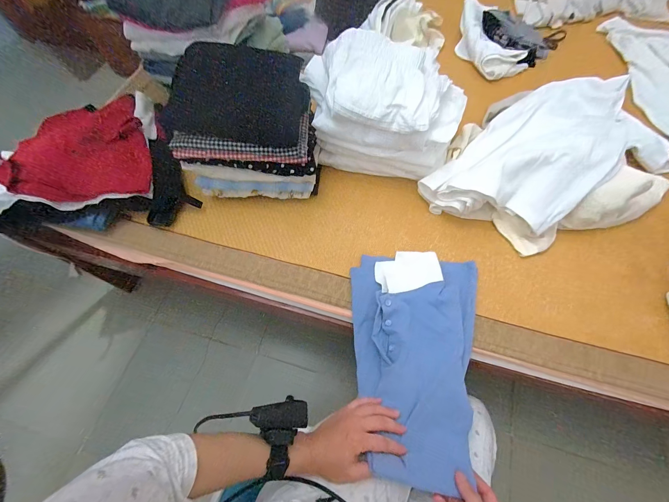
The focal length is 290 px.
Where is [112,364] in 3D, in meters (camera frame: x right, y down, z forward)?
(-0.766, 0.393, 1.011)

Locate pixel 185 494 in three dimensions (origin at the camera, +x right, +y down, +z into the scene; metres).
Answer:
(-0.149, 0.243, 0.293)

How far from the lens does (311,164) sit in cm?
59.8

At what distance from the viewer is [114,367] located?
1.009 meters

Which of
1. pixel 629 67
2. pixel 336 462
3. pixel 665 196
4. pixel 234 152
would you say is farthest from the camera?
pixel 629 67

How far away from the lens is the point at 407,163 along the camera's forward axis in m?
0.624

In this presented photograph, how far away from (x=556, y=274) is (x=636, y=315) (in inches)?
5.36

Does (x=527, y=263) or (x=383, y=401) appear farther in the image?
(x=527, y=263)

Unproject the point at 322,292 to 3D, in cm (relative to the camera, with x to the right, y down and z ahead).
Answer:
(-2.4, 8.1, 57.3)

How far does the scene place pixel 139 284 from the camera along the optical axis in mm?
1076

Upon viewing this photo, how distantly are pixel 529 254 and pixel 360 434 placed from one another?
46.7 cm

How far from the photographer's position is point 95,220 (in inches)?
24.40

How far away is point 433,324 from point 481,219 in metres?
0.276

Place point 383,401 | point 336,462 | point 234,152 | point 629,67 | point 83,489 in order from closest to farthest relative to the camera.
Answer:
point 83,489, point 336,462, point 383,401, point 234,152, point 629,67

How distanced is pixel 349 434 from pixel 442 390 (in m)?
0.166

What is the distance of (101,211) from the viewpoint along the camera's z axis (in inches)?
24.59

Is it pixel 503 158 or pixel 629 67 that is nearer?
pixel 503 158

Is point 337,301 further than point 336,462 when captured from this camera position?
Yes

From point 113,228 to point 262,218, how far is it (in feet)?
1.067

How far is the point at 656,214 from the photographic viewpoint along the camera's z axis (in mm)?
618

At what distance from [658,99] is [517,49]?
37.3cm

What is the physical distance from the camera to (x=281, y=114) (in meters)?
0.548

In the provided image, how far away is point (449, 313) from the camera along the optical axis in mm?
513
